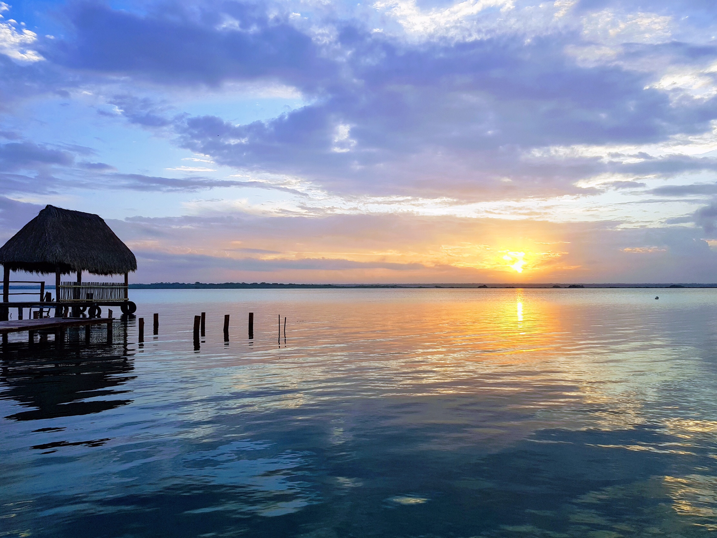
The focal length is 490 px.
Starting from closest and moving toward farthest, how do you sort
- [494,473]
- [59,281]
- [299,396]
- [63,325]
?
[494,473] < [299,396] < [63,325] < [59,281]

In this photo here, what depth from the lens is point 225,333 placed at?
106 ft

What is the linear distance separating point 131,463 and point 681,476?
30.9 feet

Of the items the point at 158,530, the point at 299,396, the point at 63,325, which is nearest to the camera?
the point at 158,530

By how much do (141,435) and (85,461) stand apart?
1.60 metres

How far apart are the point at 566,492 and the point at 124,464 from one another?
739 centimetres

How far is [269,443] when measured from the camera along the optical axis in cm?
988

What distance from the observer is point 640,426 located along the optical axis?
433 inches

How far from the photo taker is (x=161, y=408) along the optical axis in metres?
12.7

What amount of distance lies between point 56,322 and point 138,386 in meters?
13.7

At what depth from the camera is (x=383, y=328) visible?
38969mm

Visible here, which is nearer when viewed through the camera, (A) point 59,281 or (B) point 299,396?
(B) point 299,396

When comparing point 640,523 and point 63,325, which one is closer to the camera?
point 640,523

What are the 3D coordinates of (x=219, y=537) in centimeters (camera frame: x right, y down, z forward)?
(-176, 340, 616)

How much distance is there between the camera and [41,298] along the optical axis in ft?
142

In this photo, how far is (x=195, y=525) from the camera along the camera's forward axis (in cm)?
645

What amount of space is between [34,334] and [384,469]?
3540 cm

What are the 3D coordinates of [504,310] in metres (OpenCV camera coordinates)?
(20.51, 5.83, 68.38)

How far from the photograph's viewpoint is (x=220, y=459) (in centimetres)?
889

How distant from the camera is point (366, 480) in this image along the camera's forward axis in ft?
26.1

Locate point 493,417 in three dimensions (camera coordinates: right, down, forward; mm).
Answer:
(3283, 3612, 11805)

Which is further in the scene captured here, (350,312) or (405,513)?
(350,312)

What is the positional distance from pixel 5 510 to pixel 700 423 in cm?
1362
